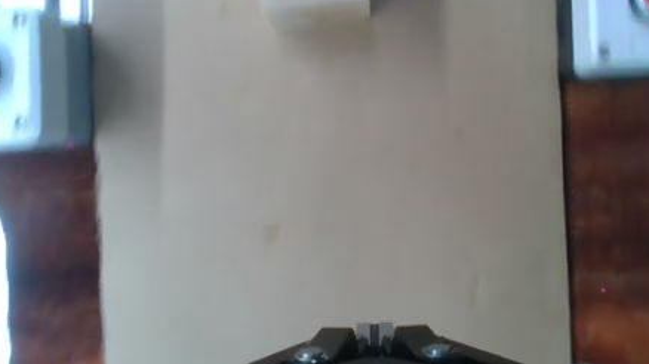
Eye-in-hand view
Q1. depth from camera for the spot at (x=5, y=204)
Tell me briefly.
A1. Estimated at 439 mm.

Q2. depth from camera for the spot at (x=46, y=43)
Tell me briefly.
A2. Estimated at 375 mm.

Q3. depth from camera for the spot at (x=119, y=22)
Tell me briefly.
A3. Estimated at 427 mm.

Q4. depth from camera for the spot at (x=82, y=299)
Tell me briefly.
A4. Estimated at 438 mm.

